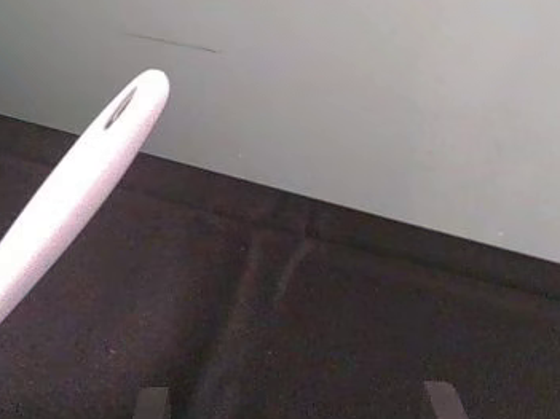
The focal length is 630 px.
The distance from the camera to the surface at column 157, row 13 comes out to 68.1 cm.
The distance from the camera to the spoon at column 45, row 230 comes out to 13.7 cm.
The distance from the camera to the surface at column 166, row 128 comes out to 76.7 cm.
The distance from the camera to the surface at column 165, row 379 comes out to 27.9 cm.
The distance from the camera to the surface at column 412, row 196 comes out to 72.8 cm.
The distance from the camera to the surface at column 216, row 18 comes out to 66.6 cm.
